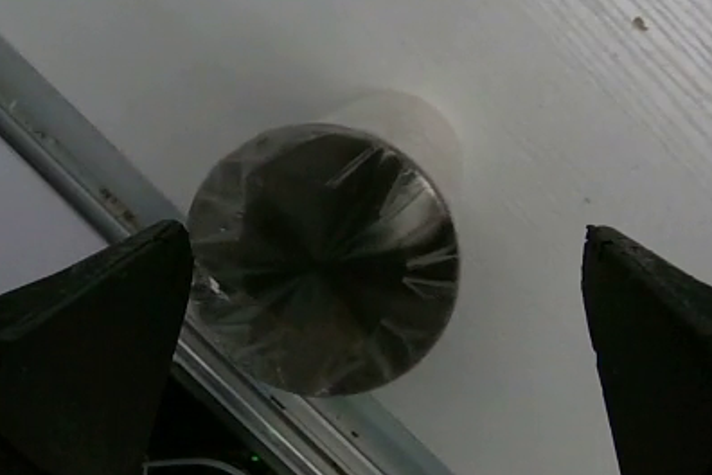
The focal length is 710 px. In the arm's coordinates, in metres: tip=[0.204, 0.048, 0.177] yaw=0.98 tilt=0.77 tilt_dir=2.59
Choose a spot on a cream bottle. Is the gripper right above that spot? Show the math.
Cream bottle: pixel (319, 261)
Going straight down, the gripper lands at: (388, 225)
Error right in the image ≈ -0.017 m
Error up in the image ≈ -0.009 m
Image right, in the arm's axes = (cos(yaw), sin(yaw)) = (cos(0.98), sin(0.98)) = (0.557, 0.830)
Image up, in the arm's axes = (-sin(yaw), cos(yaw)) = (-0.830, 0.557)
Move = error right · image right + error up · image up = -0.017 · (0.557, 0.830) + (-0.009) · (-0.830, 0.557) = (-0.002, -0.019) m
Target = tip + move = (0.204, 0.048) + (-0.002, -0.019) = (0.202, 0.029) m
Distance to move = √((-0.002)² + (-0.019)²) = 0.019 m
Lined up (within 0.02 m)? 0.019 < 0.02, so yes
